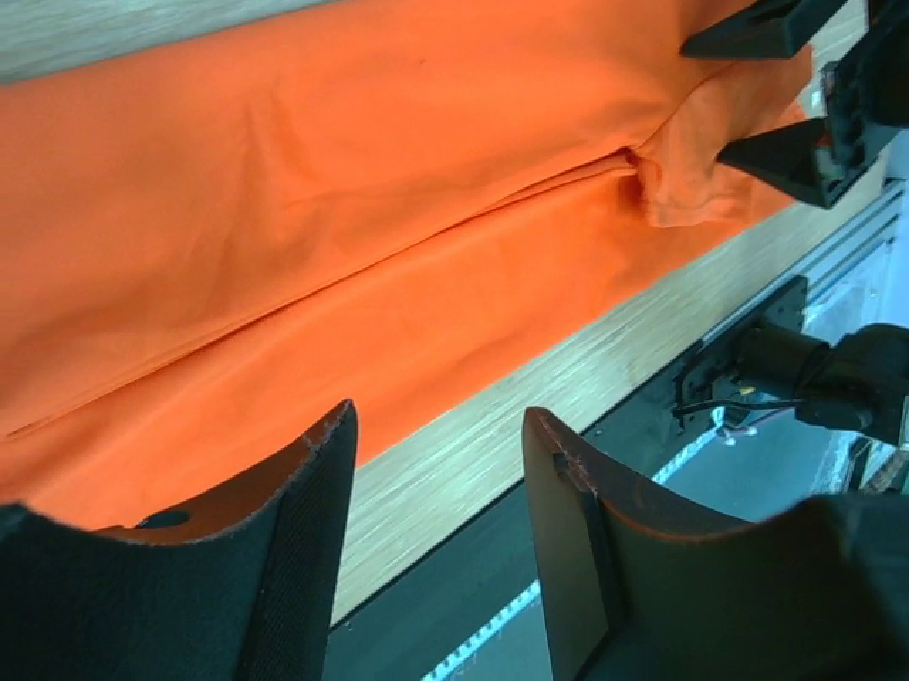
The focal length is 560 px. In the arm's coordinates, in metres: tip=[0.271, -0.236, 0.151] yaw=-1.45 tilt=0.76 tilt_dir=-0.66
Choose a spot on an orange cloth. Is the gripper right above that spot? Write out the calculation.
Orange cloth: at (367, 202)
Spot straight below the gripper: (286, 298)
Error right in the picture ≈ 0.043 m
Error up in the picture ≈ 0.038 m
Picture right, in the arm's axes = (cos(yaw), sin(yaw)) = (cos(-1.45), sin(-1.45)) = (0.121, -0.993)
Picture up, in the arm's axes = (-sin(yaw), cos(yaw)) = (0.993, 0.121)
Move = error right × picture right + error up × picture up = 0.043 × (0.121, -0.993) + 0.038 × (0.993, 0.121) = (0.043, -0.038) m
New position = tip + move = (0.271, -0.236) + (0.043, -0.038) = (0.314, -0.274) m
Distance to move = √(0.043² + (-0.038)²) = 0.057 m
Lined up (within 0.02 m)? 0.057 ≥ 0.02, so no
